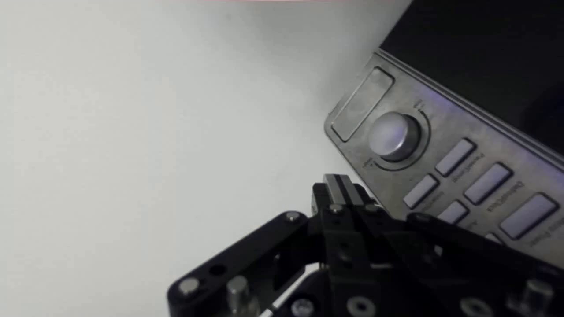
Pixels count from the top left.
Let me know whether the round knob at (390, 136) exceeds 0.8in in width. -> yes
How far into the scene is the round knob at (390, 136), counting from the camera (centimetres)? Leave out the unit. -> 19.5
